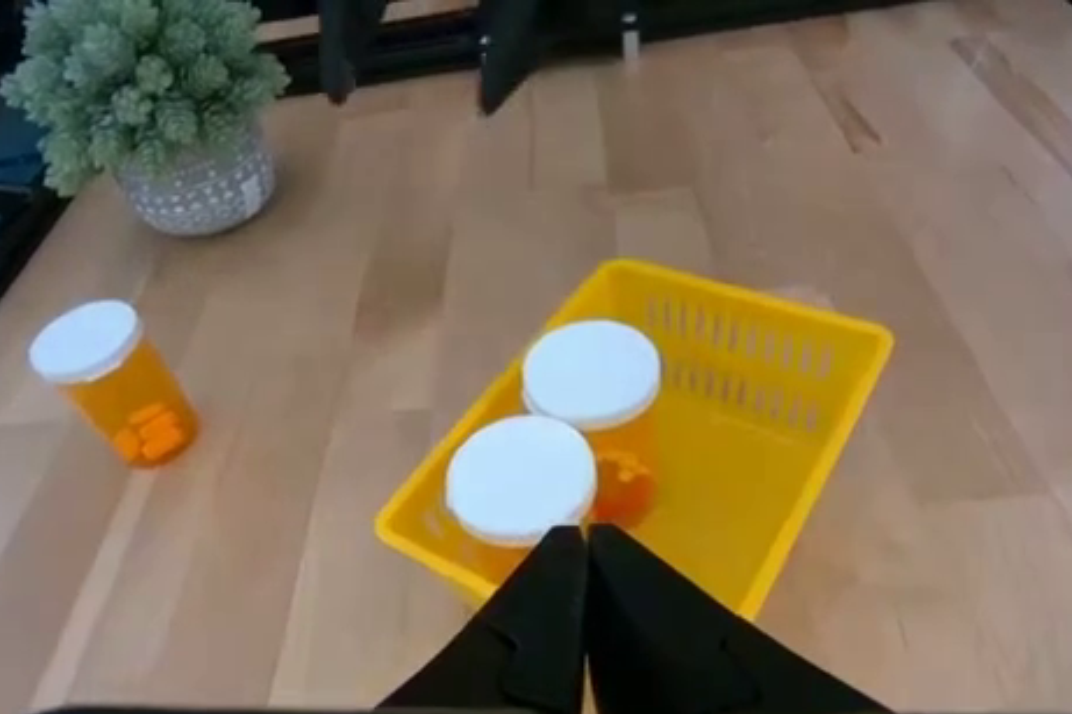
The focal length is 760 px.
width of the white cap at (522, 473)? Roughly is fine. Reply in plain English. I'd estimate 4 centimeters.
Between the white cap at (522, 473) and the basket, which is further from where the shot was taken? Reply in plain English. The farther one is the basket.
